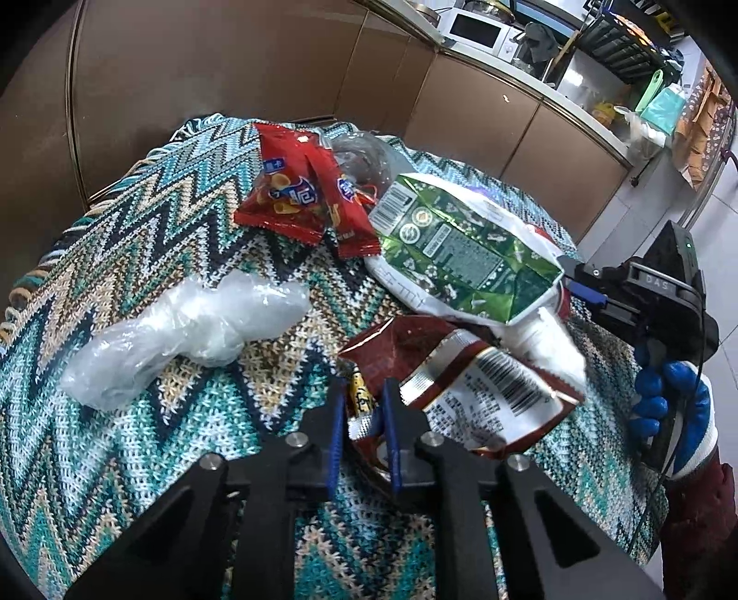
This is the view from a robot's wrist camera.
[request] Estimate the camera's range to pixel (293, 180).
(A) 36 millimeters
(B) 68 millimeters
(C) 130 millimeters
(D) 19 millimeters
[reply] C
[request] Estimate the camera's range to pixel (556, 140).
(A) 474 millimeters
(B) 755 millimeters
[reply] B
[request] Estimate the camera's range to pixel (294, 87).
(A) 210 millimeters
(B) 393 millimeters
[reply] B
[request] Estimate the camera's range to pixel (590, 198).
(A) 373 millimeters
(B) 817 millimeters
[reply] B
[request] Estimate the camera's range to pixel (345, 138).
(A) 95 millimeters
(B) 186 millimeters
[reply] B
[request] Estimate the camera's range to pixel (199, 414).
(A) 250 millimeters
(B) 155 millimeters
(C) 60 millimeters
(D) 96 millimeters
[reply] D
[request] Distance of pixel (294, 87) relative to pixel (199, 414)?
(A) 550 millimeters
(B) 214 millimeters
(C) 343 millimeters
[reply] A
[request] What's the distance between pixel (293, 180) and pixel (590, 198)?
(A) 848 millimeters
(B) 1239 millimeters
[reply] B
